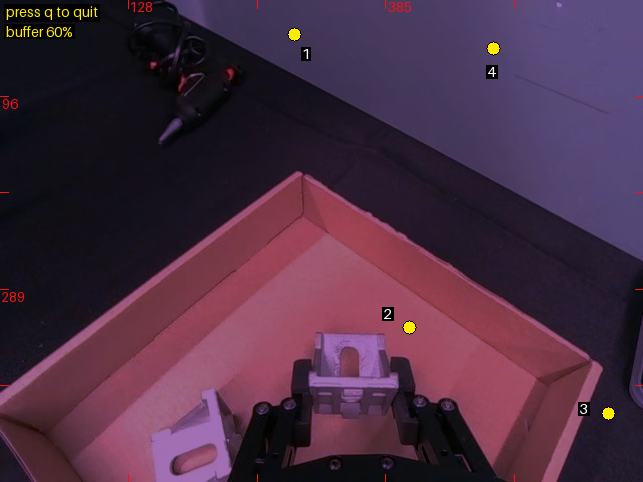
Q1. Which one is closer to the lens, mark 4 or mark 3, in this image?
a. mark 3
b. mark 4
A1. a.

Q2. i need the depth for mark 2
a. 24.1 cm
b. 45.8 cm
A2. a.

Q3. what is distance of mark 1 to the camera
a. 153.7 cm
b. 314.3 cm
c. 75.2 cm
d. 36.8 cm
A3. c.

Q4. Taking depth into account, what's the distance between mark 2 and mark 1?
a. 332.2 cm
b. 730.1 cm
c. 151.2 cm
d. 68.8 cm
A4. d.

